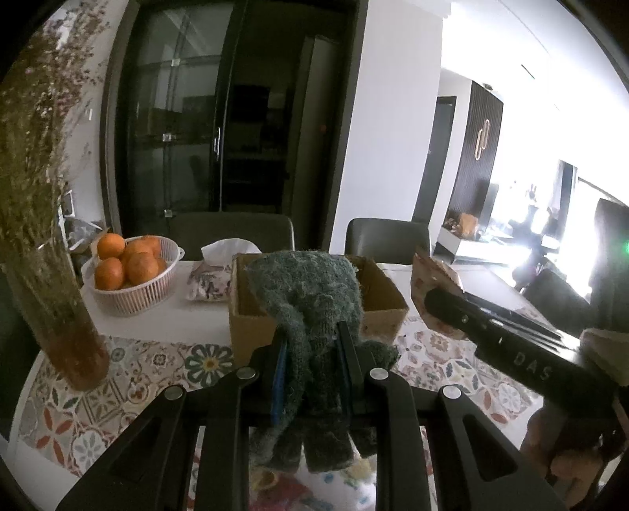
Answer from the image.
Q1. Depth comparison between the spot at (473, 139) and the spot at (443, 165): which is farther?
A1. I think the spot at (443, 165).

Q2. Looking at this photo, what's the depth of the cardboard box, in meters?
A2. 0.36 m.

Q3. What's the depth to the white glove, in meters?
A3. I don't see any white glove in this image.

